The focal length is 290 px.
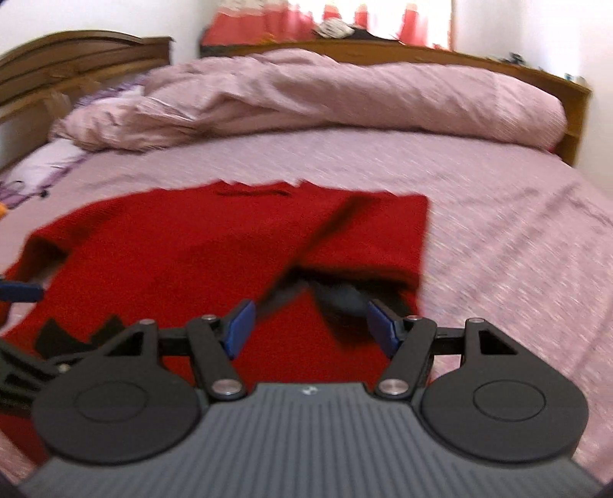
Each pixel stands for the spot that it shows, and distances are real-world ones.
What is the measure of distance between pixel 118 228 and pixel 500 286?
481mm

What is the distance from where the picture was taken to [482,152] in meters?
0.55

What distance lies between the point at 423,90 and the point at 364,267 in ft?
1.90

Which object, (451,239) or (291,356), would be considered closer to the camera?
(291,356)

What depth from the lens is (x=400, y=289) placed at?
22.7cm

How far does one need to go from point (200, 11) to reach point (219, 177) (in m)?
2.60

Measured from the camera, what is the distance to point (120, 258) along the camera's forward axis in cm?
29.0

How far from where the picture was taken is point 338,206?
0.29 metres

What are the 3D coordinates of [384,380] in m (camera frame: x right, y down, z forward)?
(0.017, 0.034, 0.059)

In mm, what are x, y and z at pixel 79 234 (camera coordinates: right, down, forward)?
(-333, -4, 309)

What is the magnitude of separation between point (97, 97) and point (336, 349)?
1667 mm

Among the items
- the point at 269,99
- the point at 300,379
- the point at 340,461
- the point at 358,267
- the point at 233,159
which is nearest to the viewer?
the point at 340,461

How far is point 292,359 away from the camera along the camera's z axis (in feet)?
0.64

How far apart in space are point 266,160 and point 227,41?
2320 mm

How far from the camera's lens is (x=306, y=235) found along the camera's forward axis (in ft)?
0.86

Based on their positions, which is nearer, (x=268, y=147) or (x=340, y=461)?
(x=340, y=461)

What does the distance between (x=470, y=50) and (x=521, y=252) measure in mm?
2711

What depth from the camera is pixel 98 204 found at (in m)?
0.36

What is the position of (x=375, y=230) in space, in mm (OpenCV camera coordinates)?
(63, -6, 278)

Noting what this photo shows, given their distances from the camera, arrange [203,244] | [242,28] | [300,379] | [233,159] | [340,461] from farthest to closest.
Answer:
1. [242,28]
2. [233,159]
3. [203,244]
4. [300,379]
5. [340,461]

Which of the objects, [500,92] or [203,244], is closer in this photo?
[203,244]

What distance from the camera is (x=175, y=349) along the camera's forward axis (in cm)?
8.2

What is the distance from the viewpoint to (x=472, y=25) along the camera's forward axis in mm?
1761
